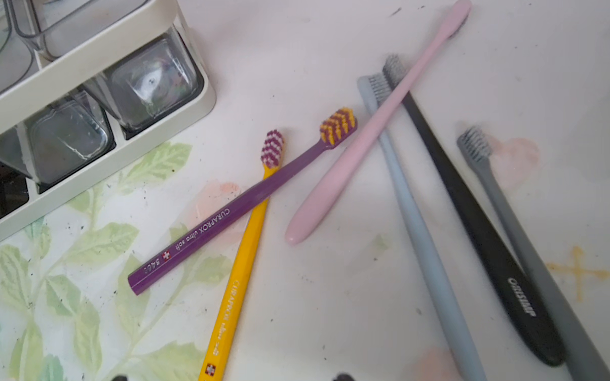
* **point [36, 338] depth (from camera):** 20.3 cm.
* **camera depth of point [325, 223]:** 22.6 cm.
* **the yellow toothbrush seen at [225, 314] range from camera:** 20.0 cm.
